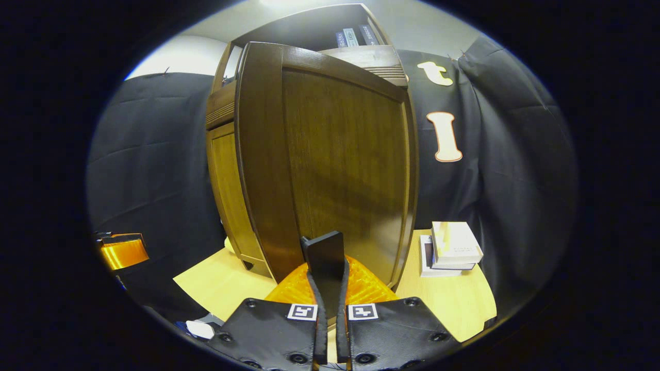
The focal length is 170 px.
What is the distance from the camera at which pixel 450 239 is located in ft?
1.51

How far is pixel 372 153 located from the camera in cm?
19.5

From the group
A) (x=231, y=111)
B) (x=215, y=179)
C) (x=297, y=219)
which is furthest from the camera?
(x=215, y=179)

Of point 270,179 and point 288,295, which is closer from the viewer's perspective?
point 288,295

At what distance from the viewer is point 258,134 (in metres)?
0.10

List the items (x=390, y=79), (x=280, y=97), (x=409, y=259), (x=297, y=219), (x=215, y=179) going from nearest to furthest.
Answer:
(x=280, y=97), (x=297, y=219), (x=390, y=79), (x=215, y=179), (x=409, y=259)

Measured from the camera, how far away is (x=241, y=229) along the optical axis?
0.44 metres

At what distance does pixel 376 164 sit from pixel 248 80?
17.7 cm

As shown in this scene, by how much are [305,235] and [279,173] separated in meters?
0.07

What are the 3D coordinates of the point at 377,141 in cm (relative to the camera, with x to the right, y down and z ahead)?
(5.8, -7.0, 19.8)

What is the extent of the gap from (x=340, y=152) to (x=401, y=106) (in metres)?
0.17

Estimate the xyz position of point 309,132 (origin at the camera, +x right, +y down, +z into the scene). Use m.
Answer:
(-0.020, -0.057, 0.138)

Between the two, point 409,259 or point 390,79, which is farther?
point 409,259

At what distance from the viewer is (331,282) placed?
12.0 centimetres

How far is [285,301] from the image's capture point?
73 mm

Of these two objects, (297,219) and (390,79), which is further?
(390,79)

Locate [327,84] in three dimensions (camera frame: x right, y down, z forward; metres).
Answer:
(-0.004, -0.122, 0.136)

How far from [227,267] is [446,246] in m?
0.88

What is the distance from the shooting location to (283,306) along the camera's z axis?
62 millimetres

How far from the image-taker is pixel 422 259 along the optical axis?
49.4cm

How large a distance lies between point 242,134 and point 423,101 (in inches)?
37.51

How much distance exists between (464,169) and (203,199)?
1600mm

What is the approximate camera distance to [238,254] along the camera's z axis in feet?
1.66
